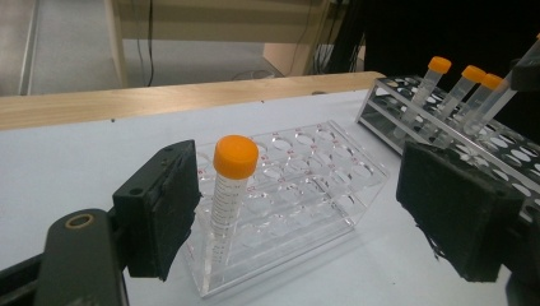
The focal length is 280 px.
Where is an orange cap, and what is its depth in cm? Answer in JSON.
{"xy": [237, 149], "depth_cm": 13.0}
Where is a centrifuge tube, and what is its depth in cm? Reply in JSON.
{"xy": [440, 65], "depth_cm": 30.9}
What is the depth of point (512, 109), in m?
0.961
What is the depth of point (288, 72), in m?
2.006
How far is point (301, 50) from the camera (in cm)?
183.2
